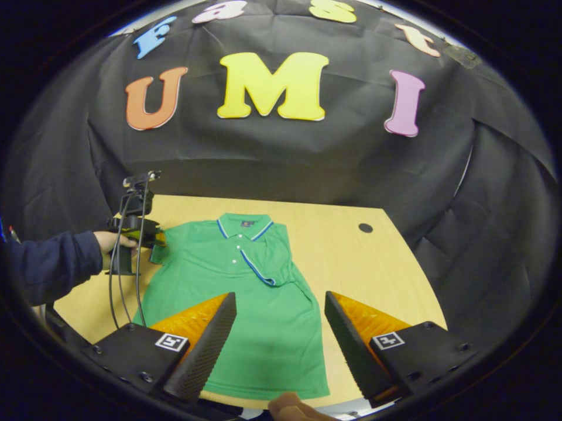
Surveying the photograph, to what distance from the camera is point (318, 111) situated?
52.5 cm

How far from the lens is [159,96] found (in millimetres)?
467

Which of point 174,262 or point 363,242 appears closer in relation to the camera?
point 174,262

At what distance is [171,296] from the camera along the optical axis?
1.077 ft

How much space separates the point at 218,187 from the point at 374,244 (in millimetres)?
616

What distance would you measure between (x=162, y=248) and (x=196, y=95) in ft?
1.93

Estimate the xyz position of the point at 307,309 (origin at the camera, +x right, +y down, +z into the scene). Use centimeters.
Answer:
(5.8, 24.0, 34.8)

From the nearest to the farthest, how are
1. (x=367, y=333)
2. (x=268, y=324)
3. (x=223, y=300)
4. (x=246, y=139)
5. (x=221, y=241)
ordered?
(x=367, y=333) → (x=223, y=300) → (x=268, y=324) → (x=221, y=241) → (x=246, y=139)

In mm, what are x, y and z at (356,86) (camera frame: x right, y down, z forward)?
(254, -472, 456)

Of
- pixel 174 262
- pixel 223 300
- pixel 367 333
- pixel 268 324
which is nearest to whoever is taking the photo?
pixel 367 333

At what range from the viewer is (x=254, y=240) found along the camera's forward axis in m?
0.54

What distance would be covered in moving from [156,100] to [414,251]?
147.1cm

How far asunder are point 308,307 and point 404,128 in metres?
0.72

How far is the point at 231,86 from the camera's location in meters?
0.48

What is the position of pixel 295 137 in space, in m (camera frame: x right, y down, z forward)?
(0.050, -0.277, 0.581)

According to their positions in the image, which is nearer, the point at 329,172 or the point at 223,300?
the point at 223,300

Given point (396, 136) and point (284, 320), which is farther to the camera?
point (396, 136)

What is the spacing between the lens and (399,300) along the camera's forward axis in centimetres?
34.9

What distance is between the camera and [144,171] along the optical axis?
25.23 inches

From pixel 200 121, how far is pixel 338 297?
2.266 feet

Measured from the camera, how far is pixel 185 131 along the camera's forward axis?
22.22 inches

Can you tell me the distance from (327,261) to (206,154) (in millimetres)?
572

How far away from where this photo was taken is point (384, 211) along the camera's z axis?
0.75 m
